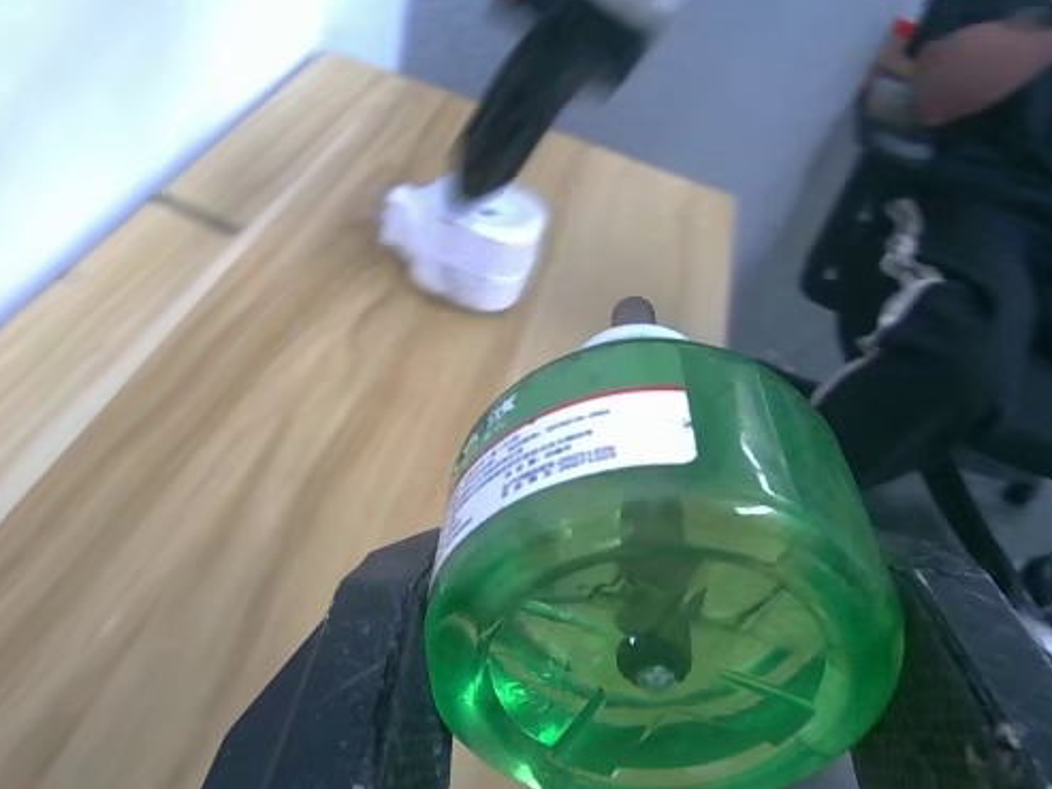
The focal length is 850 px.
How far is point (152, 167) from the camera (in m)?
0.408
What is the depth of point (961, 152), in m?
0.916
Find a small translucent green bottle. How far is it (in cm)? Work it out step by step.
Position in the image: (658, 591)
Opposite edges: (428, 665), (858, 493)
Span in pixels = √((858 − 428)² + (665 − 493)²) = 463 px
Physical span ≈ 4.2 cm
Depth = focal length × physical span / span in pixels = 850 × 4.2 / 463 = 7.7 cm
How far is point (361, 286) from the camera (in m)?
0.409
